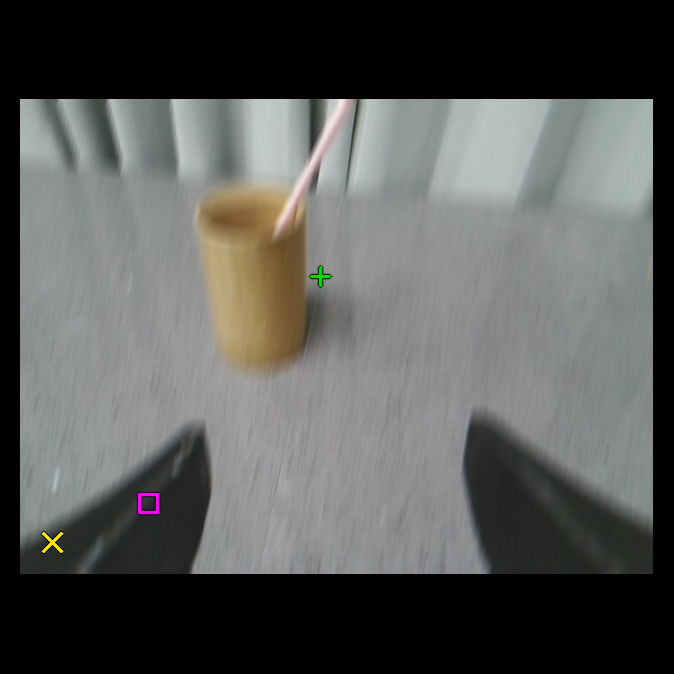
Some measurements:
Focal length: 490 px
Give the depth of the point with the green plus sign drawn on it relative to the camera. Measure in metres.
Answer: 0.522 metres
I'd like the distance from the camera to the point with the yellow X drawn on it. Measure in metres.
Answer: 0.070 metres
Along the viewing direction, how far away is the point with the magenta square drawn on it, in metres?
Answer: 0.082 metres
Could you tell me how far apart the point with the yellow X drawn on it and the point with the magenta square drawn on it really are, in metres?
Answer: 0.015 metres
